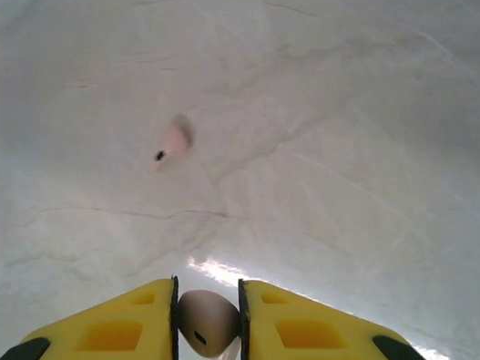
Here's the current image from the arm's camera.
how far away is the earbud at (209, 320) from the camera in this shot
Somewhere near 85 mm.
